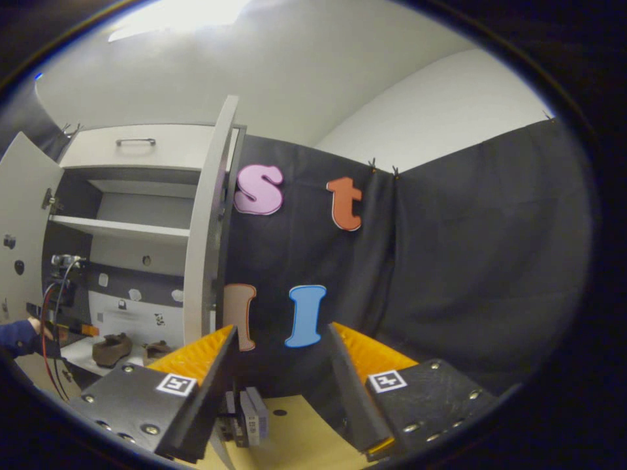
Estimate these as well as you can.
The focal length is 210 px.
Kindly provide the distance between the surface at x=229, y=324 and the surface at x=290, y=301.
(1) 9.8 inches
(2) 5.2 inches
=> 1
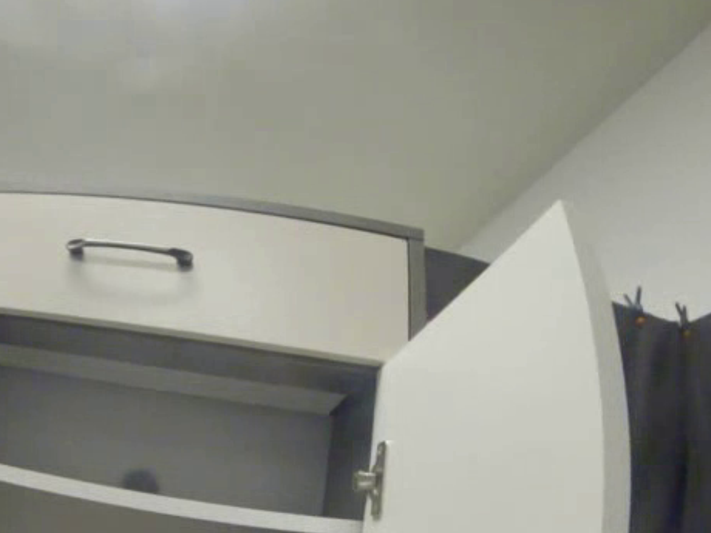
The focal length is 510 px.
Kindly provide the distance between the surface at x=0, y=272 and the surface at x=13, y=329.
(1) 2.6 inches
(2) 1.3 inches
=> 1
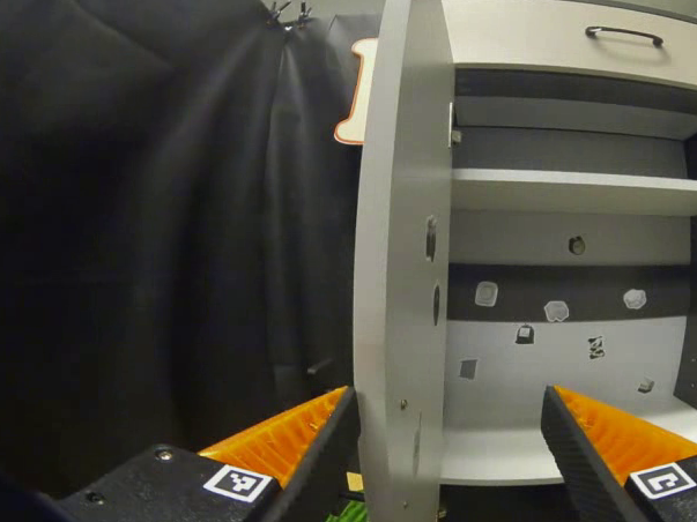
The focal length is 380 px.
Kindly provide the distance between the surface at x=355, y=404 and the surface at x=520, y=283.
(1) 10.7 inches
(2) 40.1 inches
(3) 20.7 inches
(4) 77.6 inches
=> 3
